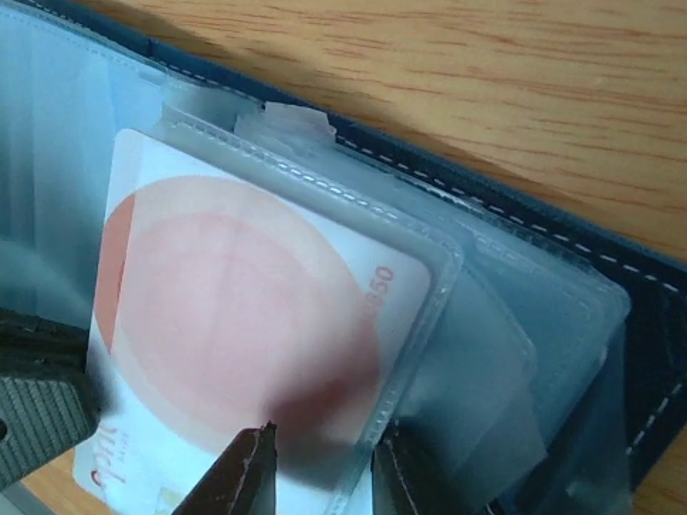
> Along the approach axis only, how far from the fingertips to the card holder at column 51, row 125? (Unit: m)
0.053m
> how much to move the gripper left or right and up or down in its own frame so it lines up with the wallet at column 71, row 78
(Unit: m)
0.053m to the left, 0.056m up
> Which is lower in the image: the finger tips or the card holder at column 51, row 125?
The finger tips
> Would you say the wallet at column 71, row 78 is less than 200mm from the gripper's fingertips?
Yes
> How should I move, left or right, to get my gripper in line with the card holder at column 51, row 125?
Left
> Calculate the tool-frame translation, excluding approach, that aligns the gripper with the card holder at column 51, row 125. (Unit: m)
0.061m to the left, 0.045m up
